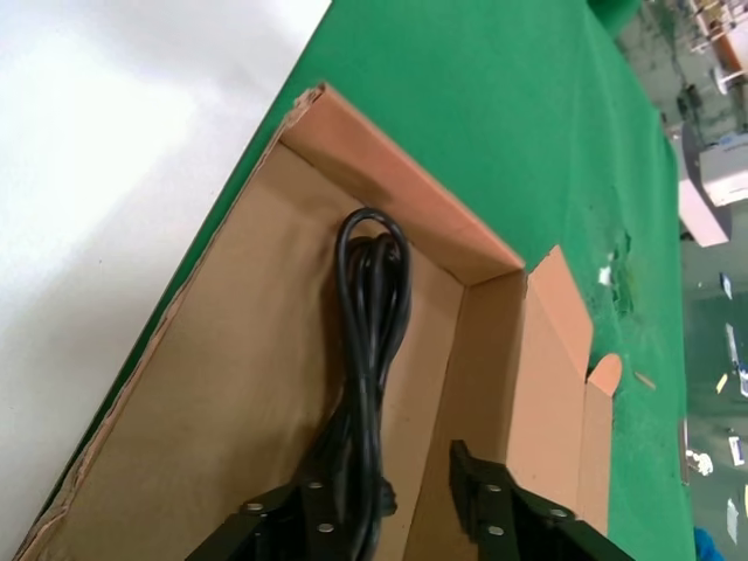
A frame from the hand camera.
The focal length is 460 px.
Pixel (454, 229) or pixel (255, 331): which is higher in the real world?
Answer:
Pixel (454, 229) is higher.
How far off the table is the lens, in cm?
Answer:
The camera is at 21.1 centimetres.
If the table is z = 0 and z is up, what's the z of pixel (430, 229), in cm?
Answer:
It's 1.8 centimetres up.
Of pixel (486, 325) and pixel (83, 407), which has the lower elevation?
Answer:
It's pixel (83, 407).
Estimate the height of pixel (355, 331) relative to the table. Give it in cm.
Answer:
Its height is 3.2 centimetres.
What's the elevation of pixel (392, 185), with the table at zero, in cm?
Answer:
Its height is 2.7 centimetres.
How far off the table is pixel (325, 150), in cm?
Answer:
Its height is 1.6 centimetres.
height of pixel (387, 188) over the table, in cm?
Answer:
Its height is 2.1 centimetres.
